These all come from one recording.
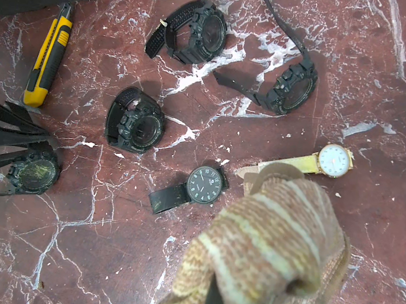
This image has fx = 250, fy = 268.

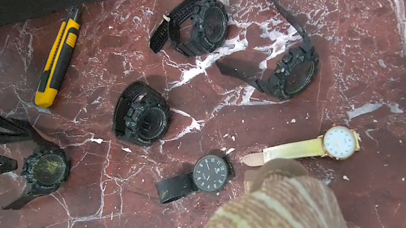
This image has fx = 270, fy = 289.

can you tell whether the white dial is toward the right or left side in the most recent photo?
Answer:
right
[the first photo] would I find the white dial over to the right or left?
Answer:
right
